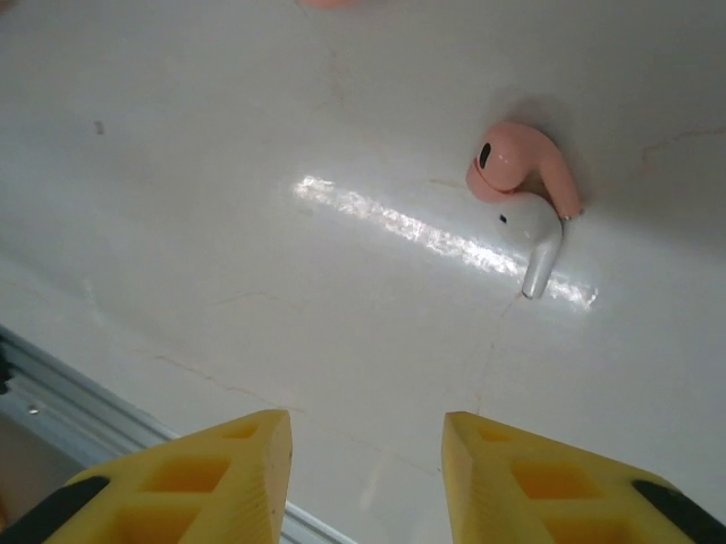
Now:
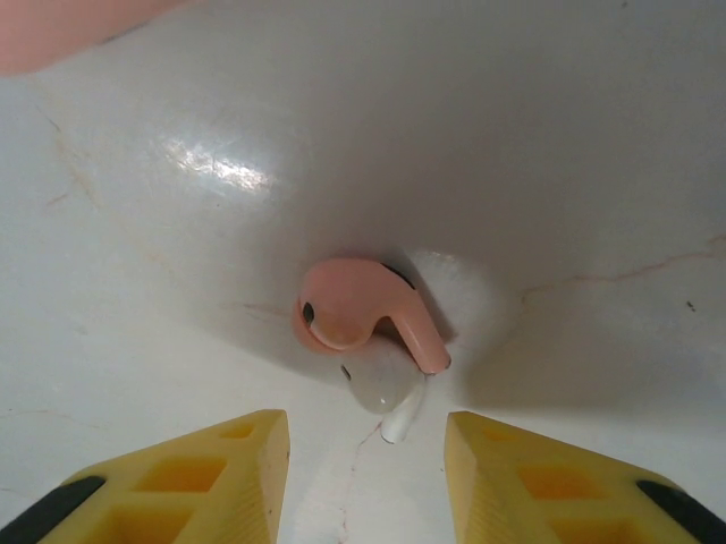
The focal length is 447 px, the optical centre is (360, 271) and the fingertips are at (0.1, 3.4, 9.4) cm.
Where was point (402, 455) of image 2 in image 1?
[539, 314]
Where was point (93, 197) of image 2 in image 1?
[344, 104]
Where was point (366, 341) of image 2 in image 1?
[519, 186]
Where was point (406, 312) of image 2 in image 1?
[551, 165]
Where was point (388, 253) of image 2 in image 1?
[544, 121]
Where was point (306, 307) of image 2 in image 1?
[484, 148]
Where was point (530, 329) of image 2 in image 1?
[648, 182]
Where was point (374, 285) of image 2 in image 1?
[530, 141]
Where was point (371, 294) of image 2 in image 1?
[527, 147]
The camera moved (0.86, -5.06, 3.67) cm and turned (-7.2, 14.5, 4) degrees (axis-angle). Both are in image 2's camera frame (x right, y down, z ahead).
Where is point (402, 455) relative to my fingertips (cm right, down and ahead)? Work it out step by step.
Same point in image 1: (539, 314)
Lens distortion: small
Without the rotation = (539, 314) rotated by (7.2, -14.5, -4) degrees = (418, 249)
Shift in y = 249 − 455 = -206 px
Pixels from centre = 249 − 271 = -22 px
Depth = (focal length × move down − pixels from centre × move ahead) ÷ shift = (447 × (-5.06) − (-22) × 3.67) ÷ (-206) = (-2261.82 − (-80.74)) ÷ (-206) = -2181.08 ÷ (-206) = 10.6 cm
Right of the camera = (x − centre x) × depth ÷ focal length = (402 − 360) × 10.6 ÷ 447 = 1.0 cm
Down from the camera = (y − centre y) × depth ÷ focal length = (455 − 271) × 10.6 ÷ 447 = 4.4 cm
From the fingertips = (right, down, depth) − fingertips = (1.0, 4.4, 10.6) − (0.1, 3.4, 9.4) = (0.9, 1.0, 1.2) cm
If I closed now, would that point be between the fingertips? maybe
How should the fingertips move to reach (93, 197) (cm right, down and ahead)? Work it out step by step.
Same point in image 1: (344, 104)
Lens distortion: small
Without the rotation = (344, 104) rotated by (7.2, -14.5, -4) degrees = (207, 32)
Shift in y = 32 − 197 = -165 px
Pixels from centre = 32 − 271 = -239 px
Depth = (focal length × move down − pixels from centre × move ahead) ÷ shift = (447 × (-5.06) − (-239) × 3.67) ÷ (-165) = (-2261.82 − (-877.13)) ÷ (-165) = -1384.69 ÷ (-165) = 8.4 cm
Right of the camera = (x − centre x) × depth ÷ focal length = (93 − 360) × 8.4 ÷ 447 = -5.0 cm
Down from the camera = (y − centre y) × depth ÷ focal length = (197 − 271) × 8.4 ÷ 447 = -1.4 cm
From the fingertips = (right, down, depth) − fingertips = (-5.0, -1.4, 8.4) − (0.1, 3.4, 9.4) = (-5.1, -4.8, -1.0) cm
If I closed now, would that point be between the fingertips? no
